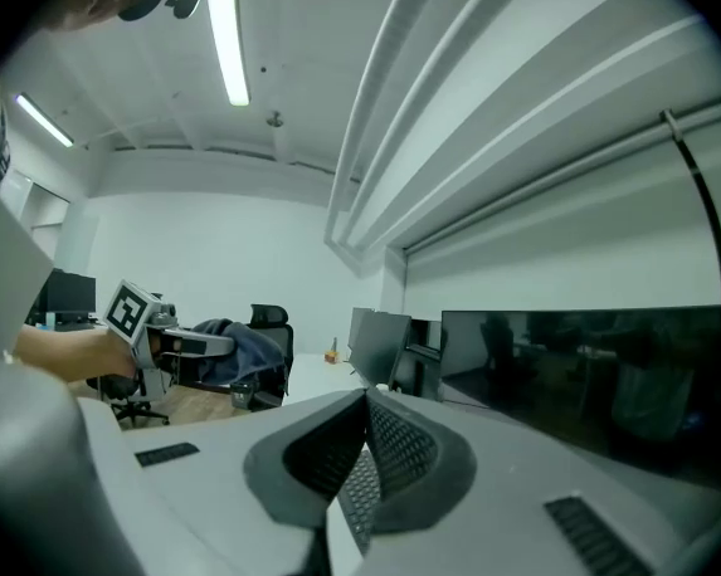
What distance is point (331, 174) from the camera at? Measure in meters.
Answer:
Roughly 2.472 meters.
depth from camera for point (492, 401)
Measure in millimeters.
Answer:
About 282 millimeters from the camera.
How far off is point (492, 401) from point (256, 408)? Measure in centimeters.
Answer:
I get 125.7 centimeters.
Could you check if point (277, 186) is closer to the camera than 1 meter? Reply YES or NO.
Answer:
NO
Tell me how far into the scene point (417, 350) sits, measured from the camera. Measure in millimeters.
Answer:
1302 millimeters from the camera.
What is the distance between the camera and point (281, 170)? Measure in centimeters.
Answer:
Estimated at 231.0 centimeters.
